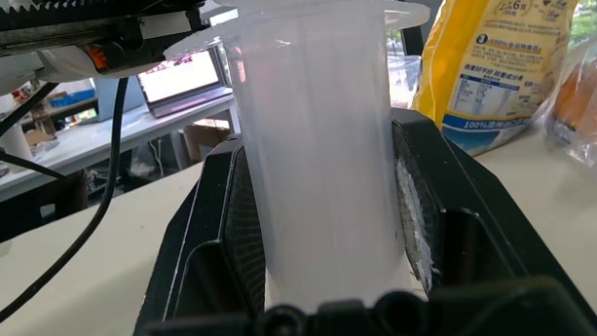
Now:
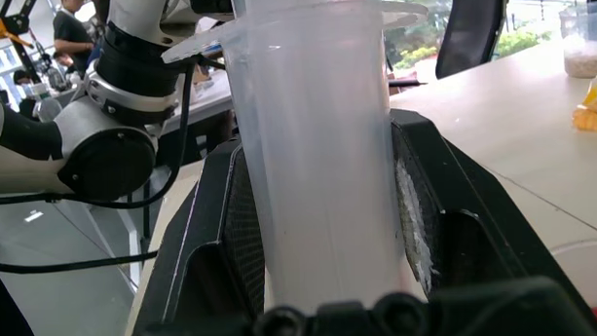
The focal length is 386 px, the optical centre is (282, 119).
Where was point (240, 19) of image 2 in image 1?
moved
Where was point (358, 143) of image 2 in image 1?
moved
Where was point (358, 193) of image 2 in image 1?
moved
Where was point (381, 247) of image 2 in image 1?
moved
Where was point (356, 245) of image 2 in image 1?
moved
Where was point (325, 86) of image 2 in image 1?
moved
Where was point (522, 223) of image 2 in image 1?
on the gripper
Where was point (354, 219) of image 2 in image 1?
moved
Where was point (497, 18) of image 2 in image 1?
hidden
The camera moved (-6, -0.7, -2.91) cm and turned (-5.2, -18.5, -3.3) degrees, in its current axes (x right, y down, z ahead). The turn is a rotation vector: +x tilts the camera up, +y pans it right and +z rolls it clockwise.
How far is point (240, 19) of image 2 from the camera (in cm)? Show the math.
Same point in image 1: it moved, so can't triangulate
Depth by eye: about 7.3 cm
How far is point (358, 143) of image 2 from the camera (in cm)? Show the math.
Same point in image 1: it moved, so can't triangulate
Depth by eye: about 7.5 cm
